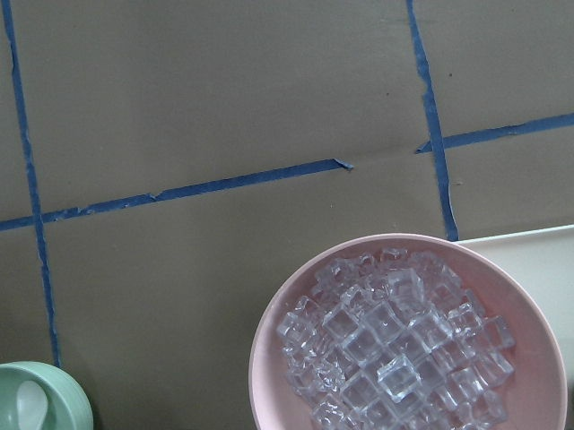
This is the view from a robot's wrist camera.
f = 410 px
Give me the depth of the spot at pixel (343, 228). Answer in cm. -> 37.9 cm.
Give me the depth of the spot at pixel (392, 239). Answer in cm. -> 27.8 cm.
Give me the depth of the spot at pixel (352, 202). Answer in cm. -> 37.8 cm.
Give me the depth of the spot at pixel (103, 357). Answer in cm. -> 41.7 cm.
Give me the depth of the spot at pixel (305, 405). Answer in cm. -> 33.7 cm.
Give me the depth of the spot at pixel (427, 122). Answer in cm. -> 36.7 cm.
